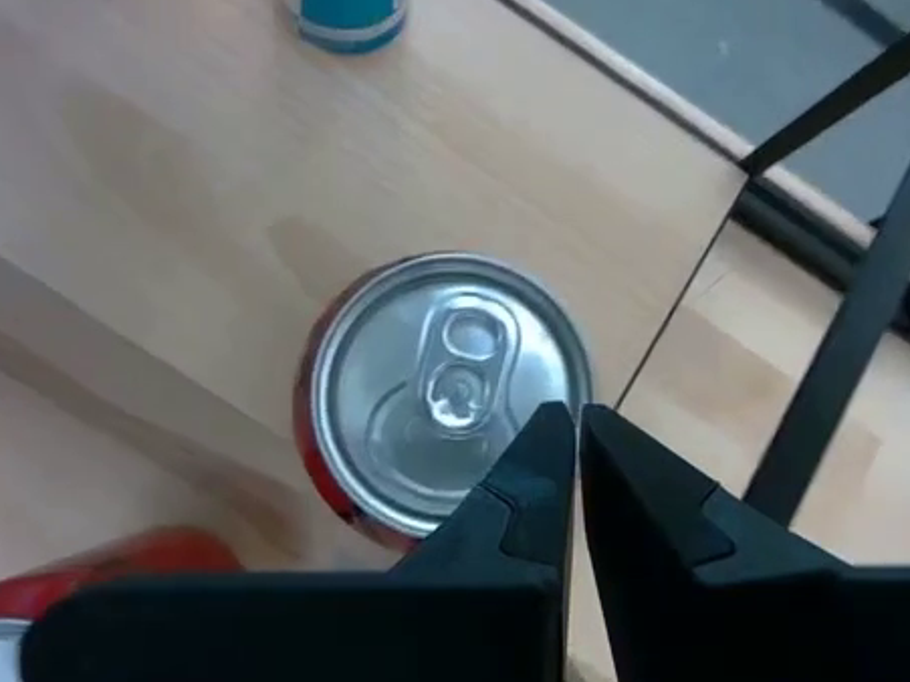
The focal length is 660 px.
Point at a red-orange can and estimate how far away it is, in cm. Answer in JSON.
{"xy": [442, 352], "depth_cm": 12.4}
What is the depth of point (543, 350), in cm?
12.8
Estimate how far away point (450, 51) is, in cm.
26.9
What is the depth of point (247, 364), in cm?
23.5
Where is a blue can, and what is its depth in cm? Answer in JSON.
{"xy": [350, 1], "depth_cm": 22.9}
